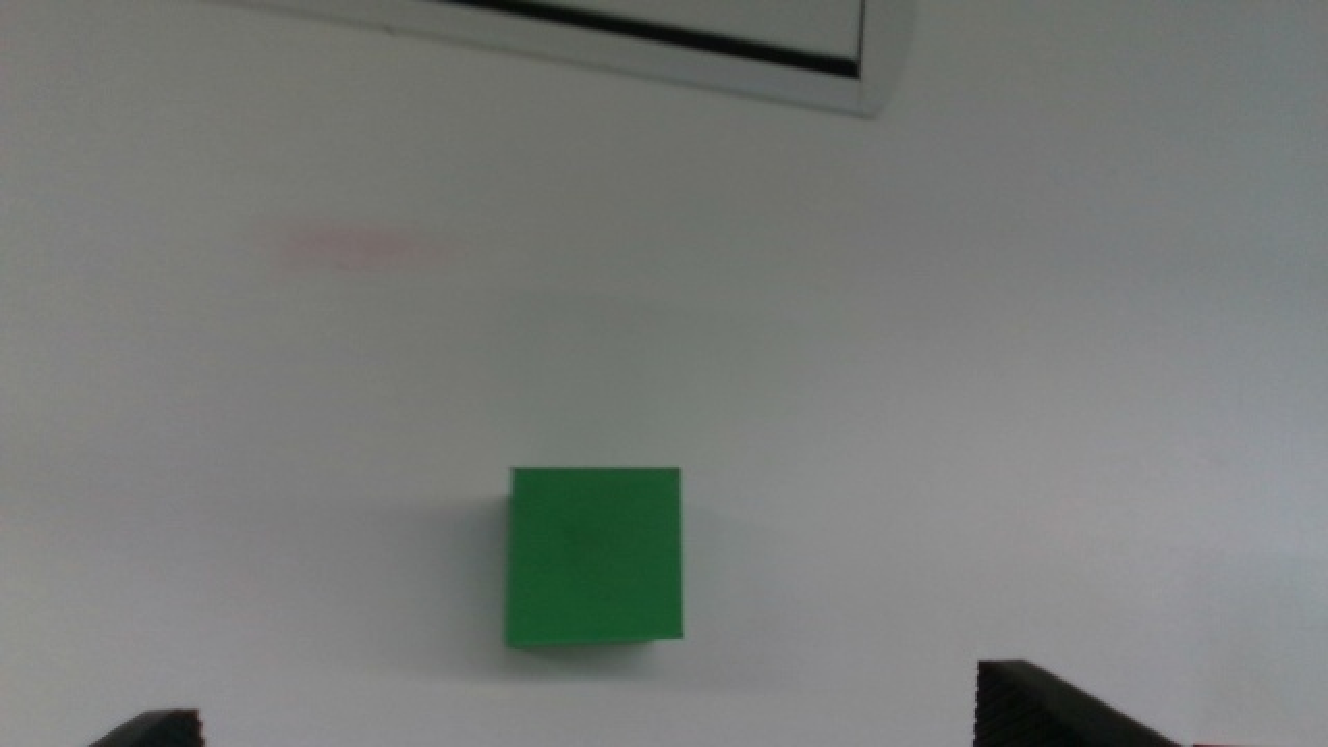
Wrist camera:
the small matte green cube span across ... 46 millimetres
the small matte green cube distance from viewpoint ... 258 millimetres
